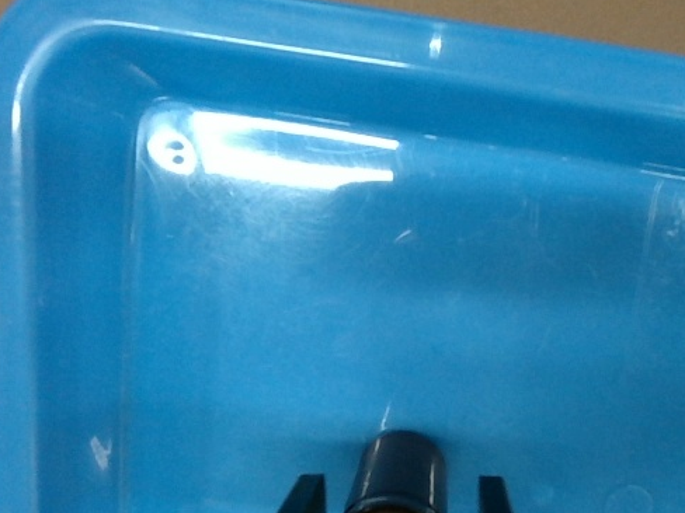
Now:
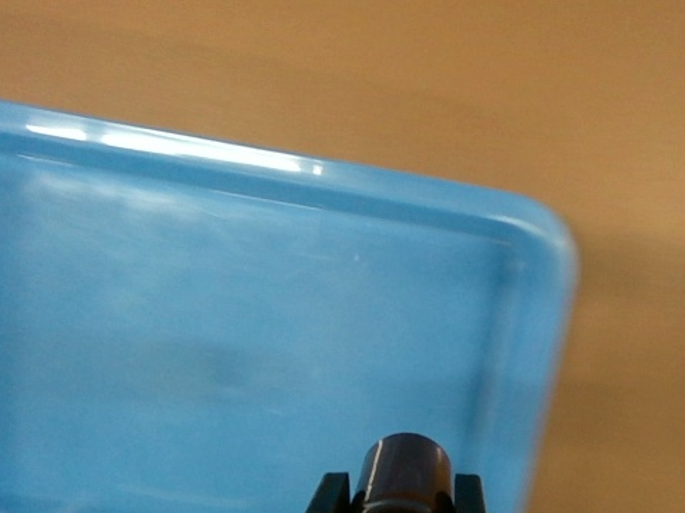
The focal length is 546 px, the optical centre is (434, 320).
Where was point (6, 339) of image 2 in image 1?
[173, 404]
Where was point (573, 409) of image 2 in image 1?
out of view
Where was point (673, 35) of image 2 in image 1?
out of view
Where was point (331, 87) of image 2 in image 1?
out of view
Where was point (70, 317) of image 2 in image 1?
[276, 369]
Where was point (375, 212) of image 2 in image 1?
out of view
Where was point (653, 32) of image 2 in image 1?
out of view
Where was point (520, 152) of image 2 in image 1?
out of view
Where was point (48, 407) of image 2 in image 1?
[234, 509]
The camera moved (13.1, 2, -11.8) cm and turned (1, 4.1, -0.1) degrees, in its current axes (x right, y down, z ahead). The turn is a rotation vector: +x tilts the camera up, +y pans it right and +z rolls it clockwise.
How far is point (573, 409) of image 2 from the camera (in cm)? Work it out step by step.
Same point in image 1: out of view, so can't triangulate
Depth by eye ≈ 31.6 cm
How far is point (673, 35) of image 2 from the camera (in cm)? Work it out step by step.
Same point in image 1: out of view, so can't triangulate
Depth by eye ≈ 27.6 cm
